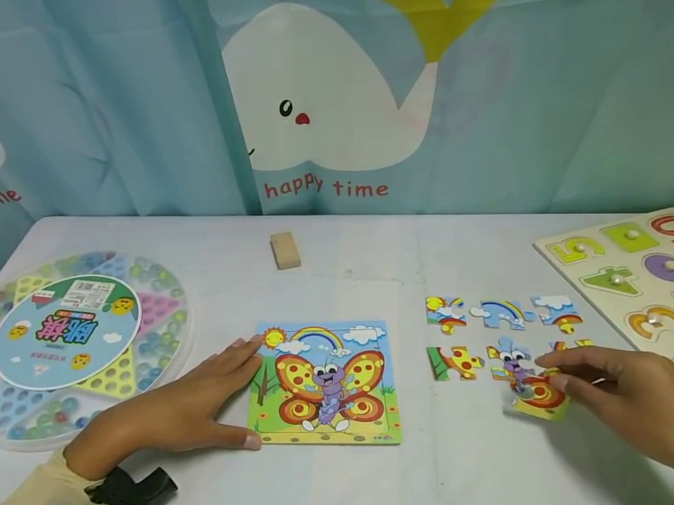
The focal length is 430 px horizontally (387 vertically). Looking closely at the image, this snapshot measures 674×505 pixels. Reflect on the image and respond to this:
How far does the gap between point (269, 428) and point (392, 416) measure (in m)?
0.119

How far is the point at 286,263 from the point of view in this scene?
0.557 metres

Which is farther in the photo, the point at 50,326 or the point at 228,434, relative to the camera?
the point at 50,326

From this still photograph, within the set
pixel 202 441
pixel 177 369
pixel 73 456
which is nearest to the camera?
pixel 73 456

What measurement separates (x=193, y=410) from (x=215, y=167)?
36.4 centimetres

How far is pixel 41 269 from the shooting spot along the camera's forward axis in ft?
1.759

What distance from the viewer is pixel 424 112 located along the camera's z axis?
0.496m

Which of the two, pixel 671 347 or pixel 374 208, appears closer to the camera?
pixel 671 347

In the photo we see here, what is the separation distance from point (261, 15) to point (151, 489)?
48.1 cm

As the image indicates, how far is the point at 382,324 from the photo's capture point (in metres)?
0.487

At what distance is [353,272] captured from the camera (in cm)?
55.3

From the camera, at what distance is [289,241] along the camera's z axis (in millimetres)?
572

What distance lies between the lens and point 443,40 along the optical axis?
0.431 meters

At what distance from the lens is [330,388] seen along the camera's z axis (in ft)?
1.423

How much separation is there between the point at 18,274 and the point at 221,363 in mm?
344

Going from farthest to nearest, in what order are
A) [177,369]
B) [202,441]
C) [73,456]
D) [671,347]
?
[671,347], [177,369], [202,441], [73,456]

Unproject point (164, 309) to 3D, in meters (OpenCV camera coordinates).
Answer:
(-0.205, 0.075, 0.486)

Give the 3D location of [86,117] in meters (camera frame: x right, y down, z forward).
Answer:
(-0.306, -0.185, 0.507)

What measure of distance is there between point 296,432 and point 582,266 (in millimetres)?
409

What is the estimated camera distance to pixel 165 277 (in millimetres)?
530

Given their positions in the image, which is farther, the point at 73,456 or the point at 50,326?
the point at 50,326

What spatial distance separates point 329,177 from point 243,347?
28.2 centimetres

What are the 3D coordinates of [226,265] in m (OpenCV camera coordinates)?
(-0.146, 0.019, 0.554)
